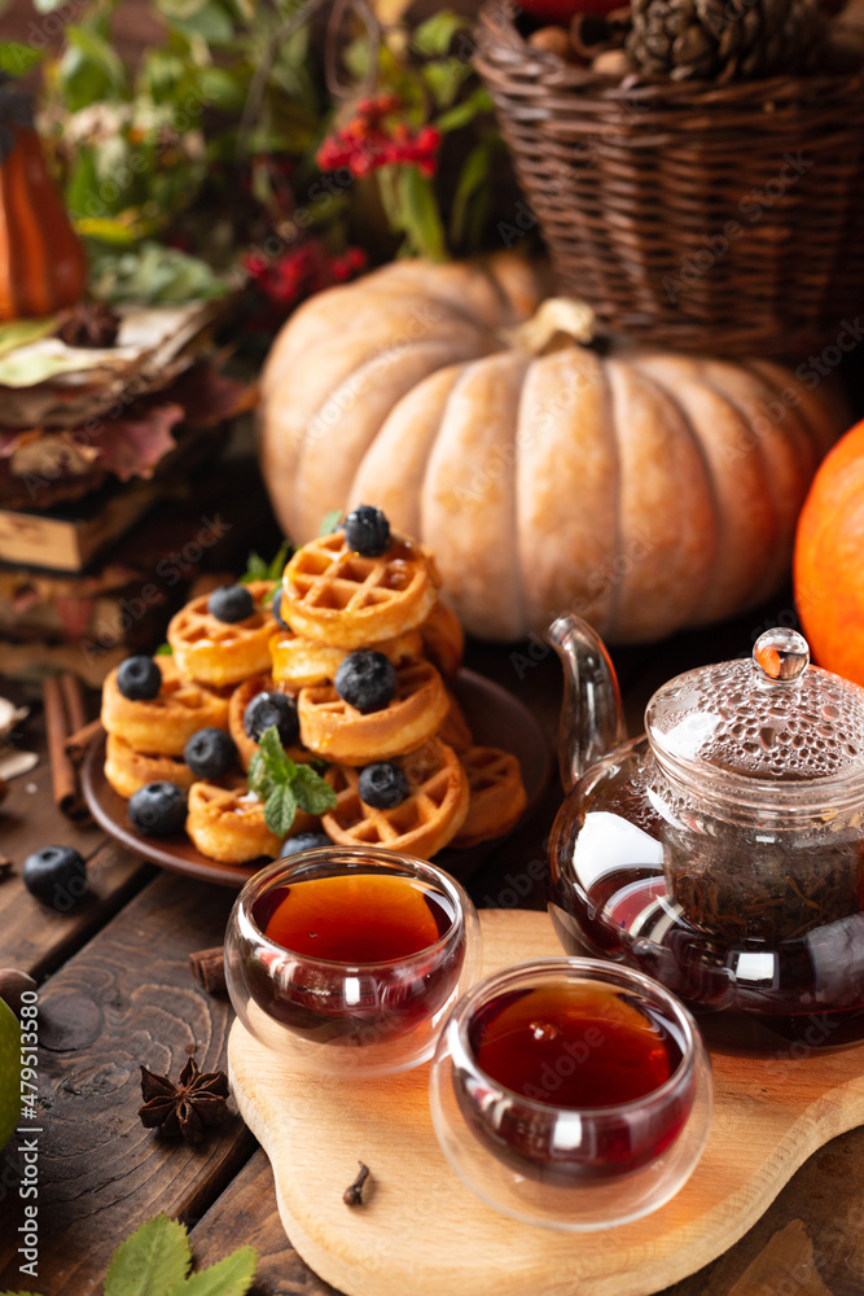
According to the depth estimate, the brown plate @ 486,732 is 701 mm from the camera.
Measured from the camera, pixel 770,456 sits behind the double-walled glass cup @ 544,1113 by 275 mm.
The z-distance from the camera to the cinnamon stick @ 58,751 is 730 mm.
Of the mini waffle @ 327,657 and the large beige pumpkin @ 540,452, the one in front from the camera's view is the mini waffle.
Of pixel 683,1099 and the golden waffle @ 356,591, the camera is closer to pixel 683,1099.
